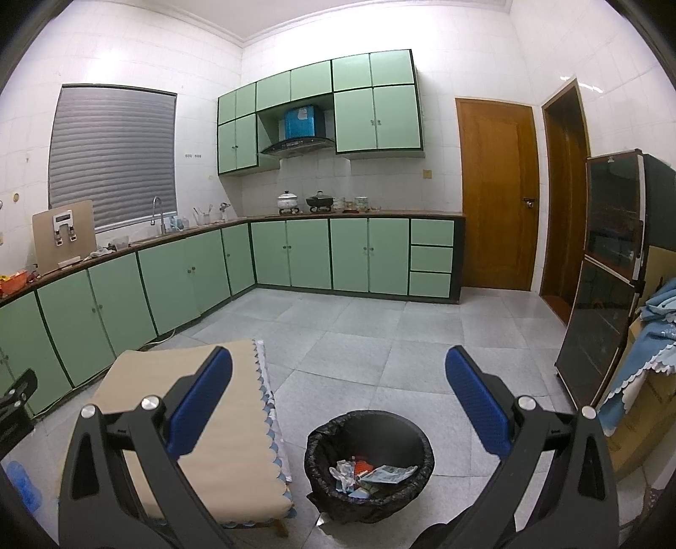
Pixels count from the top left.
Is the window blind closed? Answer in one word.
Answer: Yes
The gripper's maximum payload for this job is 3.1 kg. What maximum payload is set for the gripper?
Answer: 3.1 kg
Am I right that the spot at pixel (277,228) is closer to the camera than the spot at pixel (453,267), or not?
Answer: No
So how far away from us is the black-lined round bin at (321,439) in this picture?
Answer: 2.1 feet
What's the depth to the spot at pixel (429,70)?
Answer: 6.5 feet
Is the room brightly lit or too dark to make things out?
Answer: Brightly lit
Give me the depth of the spot at pixel (396,307).
Answer: 7.1 feet
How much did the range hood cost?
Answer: Can't tell from the photo
